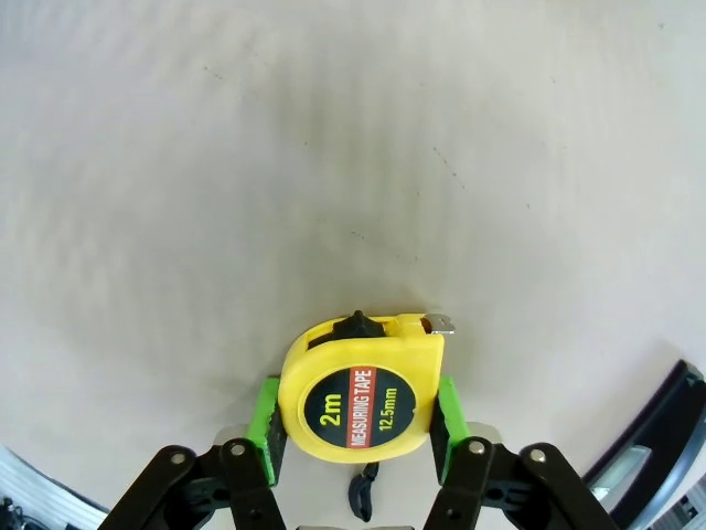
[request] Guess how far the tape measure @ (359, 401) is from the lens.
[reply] Approximately 4.8 inches.
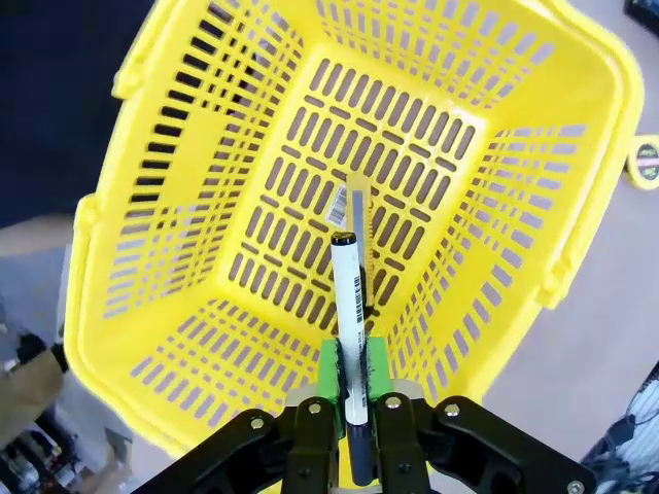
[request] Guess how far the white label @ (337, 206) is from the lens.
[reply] Approximately 13.9 inches.
